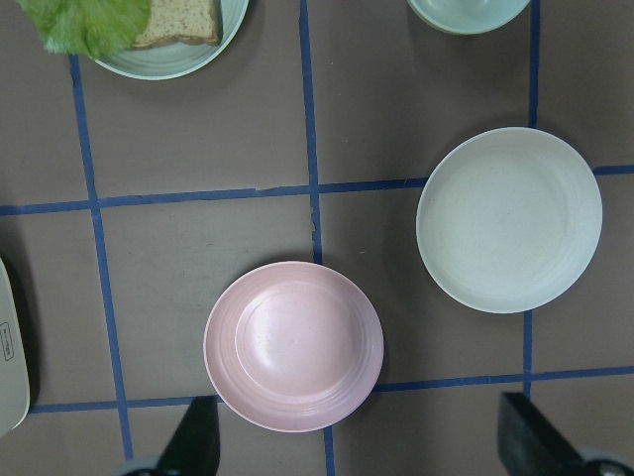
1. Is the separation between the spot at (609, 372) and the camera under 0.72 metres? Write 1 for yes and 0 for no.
1
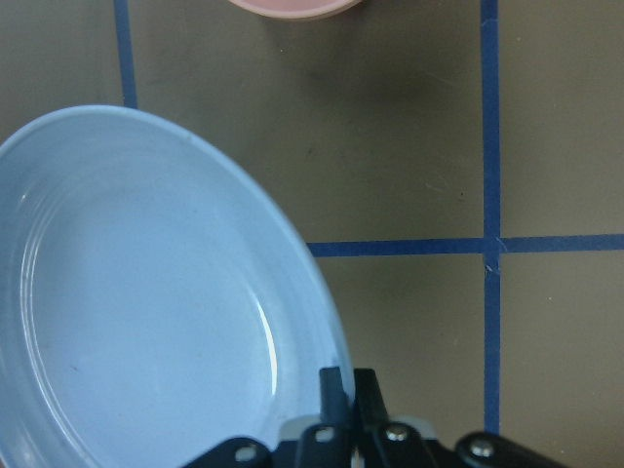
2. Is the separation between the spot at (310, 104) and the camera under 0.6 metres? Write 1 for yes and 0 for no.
1
